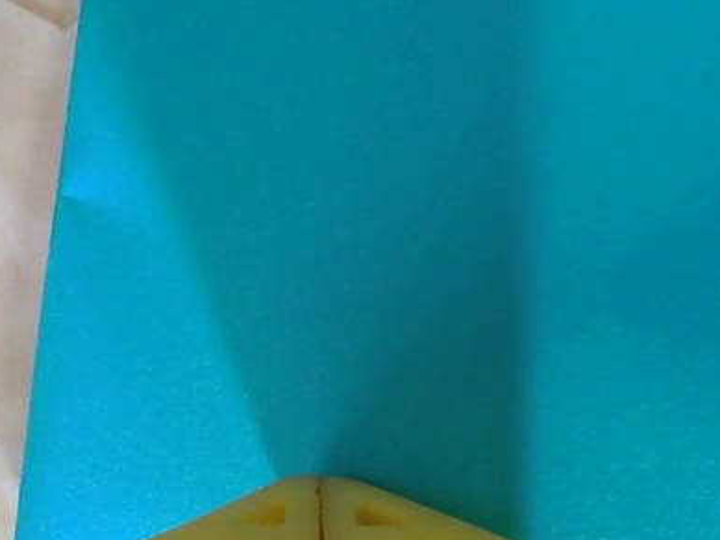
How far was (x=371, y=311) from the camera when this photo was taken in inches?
3.30

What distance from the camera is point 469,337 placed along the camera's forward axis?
0.08 metres

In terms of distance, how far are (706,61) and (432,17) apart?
2.6 cm

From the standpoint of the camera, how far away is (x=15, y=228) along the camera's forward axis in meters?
0.11

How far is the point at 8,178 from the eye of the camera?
0.11 metres

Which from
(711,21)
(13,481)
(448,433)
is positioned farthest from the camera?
(13,481)

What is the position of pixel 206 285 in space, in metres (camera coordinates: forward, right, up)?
(0.093, -0.020, -0.002)

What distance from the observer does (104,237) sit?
0.325ft

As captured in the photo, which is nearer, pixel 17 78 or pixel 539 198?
pixel 539 198

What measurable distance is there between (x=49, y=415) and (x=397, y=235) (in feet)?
0.22

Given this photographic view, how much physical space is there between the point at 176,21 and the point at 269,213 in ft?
0.09

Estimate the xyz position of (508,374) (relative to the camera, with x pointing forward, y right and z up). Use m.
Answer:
(0.079, 0.016, -0.011)

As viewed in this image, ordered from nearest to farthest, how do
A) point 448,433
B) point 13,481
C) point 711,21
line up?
point 711,21
point 448,433
point 13,481

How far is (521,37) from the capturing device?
7.0 cm

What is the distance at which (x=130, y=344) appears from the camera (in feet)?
0.33

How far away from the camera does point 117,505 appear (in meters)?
0.11

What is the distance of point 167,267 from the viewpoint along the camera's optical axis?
3.75 inches

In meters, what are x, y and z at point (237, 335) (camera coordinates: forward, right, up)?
(0.093, -0.016, -0.008)

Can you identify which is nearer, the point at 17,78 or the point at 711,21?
the point at 711,21

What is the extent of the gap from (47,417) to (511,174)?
0.08 meters

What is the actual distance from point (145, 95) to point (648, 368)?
2.62 inches

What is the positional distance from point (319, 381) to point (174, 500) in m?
0.03

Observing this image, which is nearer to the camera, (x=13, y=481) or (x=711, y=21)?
(x=711, y=21)
